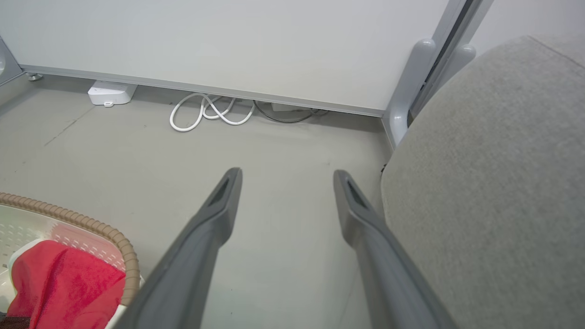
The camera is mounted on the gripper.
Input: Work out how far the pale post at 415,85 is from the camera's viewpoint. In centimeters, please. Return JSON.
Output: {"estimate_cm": 48.0}
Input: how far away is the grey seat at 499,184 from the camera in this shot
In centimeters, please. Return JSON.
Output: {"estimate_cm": 14.1}
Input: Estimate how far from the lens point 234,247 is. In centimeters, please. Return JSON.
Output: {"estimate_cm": 36.7}
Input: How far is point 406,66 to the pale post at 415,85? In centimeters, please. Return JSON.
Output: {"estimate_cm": 4.8}
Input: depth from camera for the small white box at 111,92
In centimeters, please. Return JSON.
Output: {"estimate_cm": 56.1}
